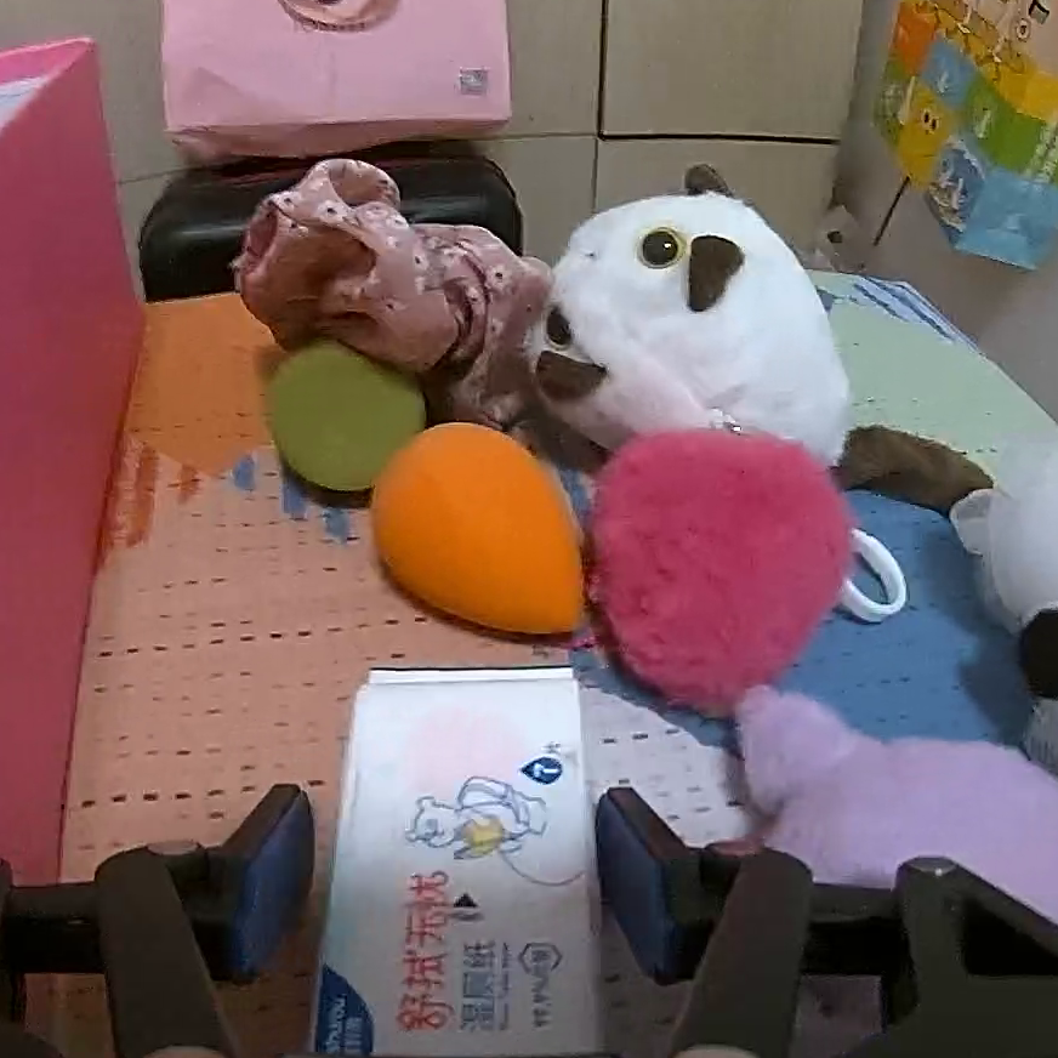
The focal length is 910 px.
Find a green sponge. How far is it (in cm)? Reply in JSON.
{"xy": [345, 410], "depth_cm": 21.4}
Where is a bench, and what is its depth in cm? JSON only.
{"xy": [216, 625], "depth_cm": 20.4}
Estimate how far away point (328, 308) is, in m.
0.202
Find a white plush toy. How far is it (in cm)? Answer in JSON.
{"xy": [712, 334], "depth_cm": 19.6}
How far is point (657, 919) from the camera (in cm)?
10.9
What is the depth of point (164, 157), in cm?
85.2
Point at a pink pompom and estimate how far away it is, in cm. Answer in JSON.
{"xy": [721, 564], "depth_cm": 17.1}
